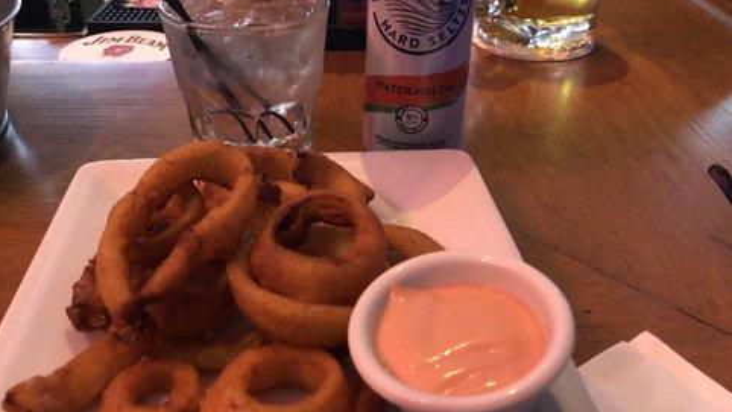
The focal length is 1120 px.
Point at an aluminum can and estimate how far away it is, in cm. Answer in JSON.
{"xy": [419, 5], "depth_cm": 52.9}
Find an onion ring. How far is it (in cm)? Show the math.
Pixel: (189, 242)
Opposite edges: (105, 306), (239, 151)
Apparent size = sqrt((239 - 105)^2 + (306 - 151)^2) = 205 px
Actual size ≈ 8.4 cm
Depth = focal length * actual size / apparent size = 1120 * 8.4 / 205 = 45.9 cm
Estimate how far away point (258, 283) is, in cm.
45.2
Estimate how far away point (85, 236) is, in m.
0.505
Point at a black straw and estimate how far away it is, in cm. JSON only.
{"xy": [205, 50], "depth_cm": 56.2}
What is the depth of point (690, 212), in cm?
54.9
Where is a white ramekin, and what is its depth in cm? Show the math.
Pixel: (471, 409)
Opposite edges: (353, 361), (573, 339)
Apparent size = sqrt((573 - 353)^2 + (361 - 339)^2) = 221 px
Actual size ≈ 8.1 cm
Depth = focal length * actual size / apparent size = 1120 * 8.1 / 221 = 41.0 cm
